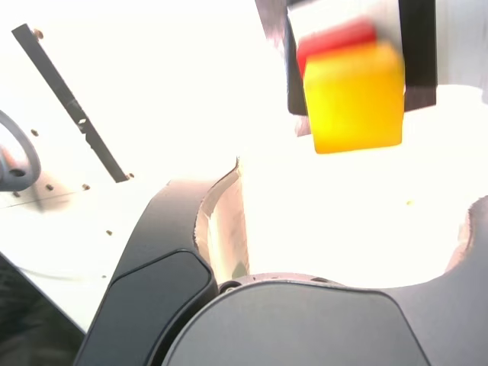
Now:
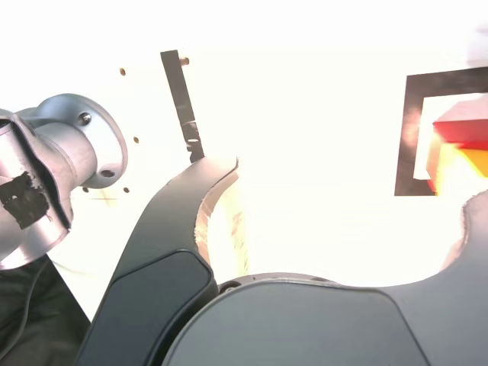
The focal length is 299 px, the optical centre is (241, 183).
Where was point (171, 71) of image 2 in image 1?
[31, 49]
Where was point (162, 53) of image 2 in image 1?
[13, 32]
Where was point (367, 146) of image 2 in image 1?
[246, 85]
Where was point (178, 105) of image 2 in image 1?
[53, 86]
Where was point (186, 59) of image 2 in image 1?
[38, 32]
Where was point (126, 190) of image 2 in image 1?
[49, 187]
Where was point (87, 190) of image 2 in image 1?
[18, 194]
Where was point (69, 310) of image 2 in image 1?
[54, 318]
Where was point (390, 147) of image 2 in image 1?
[271, 81]
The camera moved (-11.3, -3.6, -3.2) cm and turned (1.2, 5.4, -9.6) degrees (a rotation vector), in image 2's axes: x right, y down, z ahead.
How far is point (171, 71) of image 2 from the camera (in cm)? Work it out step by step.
In image 1: (31, 49)
Lens distortion: small
With the camera's turn undone = (31, 49) rotated by (-1.2, -5.4, 9.6) degrees = (16, 10)
Disparity in x = 16 − 171 = -155 px
Pixels from centre = 16 − 241 = -225 px
Depth = (focal length × move right − pixels from centre × move ahead) / disparity = (299 × (-11.3) − (-225) × (-3.2)) / (-155) = (-3378.7 − 720) / (-155) = -4098.7 / (-155) = 26.4 cm
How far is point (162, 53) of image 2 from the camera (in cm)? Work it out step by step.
In image 1: (13, 32)
Lens distortion: small
With the camera's turn undone = (13, 32) rotated by (-1.2, -5.4, 9.6) degrees = (-1, -12)
Disparity in x = -1 − 162 = -163 px
Pixels from centre = -1 − 241 = -242 px
Depth = (focal length × move right − pixels from centre × move ahead) / disparity = (299 × (-11.3) − (-242) × (-3.2)) / (-163) = (-3378.7 − 774.4) / (-163) = -4153.1 / (-163) = 25.5 cm
